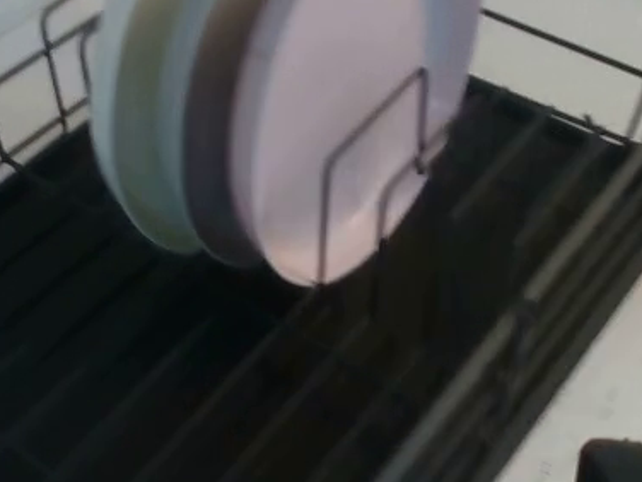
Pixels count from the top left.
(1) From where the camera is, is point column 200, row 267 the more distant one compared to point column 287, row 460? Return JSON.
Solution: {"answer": true}
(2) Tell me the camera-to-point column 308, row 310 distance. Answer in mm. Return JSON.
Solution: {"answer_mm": 495}
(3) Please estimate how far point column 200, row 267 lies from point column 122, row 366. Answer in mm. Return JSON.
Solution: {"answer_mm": 67}
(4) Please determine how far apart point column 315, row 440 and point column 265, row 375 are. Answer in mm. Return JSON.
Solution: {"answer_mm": 42}
